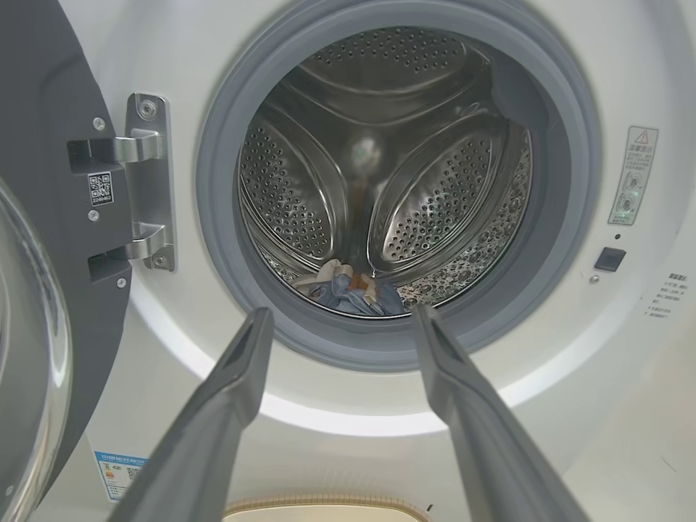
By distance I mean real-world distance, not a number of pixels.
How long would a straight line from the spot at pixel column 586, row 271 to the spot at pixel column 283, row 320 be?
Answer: 0.258 m
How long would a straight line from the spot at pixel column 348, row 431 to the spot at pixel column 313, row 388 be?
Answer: 0.055 m
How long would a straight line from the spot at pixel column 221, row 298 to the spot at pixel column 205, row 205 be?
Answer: 0.085 m
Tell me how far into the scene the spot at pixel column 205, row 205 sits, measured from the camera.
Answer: 0.254 m
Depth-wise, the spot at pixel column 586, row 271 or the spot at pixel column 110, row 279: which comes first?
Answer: the spot at pixel column 110, row 279
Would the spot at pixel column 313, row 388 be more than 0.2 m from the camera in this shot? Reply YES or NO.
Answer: YES
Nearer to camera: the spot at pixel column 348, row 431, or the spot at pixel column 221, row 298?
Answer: the spot at pixel column 221, row 298
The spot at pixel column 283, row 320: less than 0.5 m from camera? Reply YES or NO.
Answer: YES
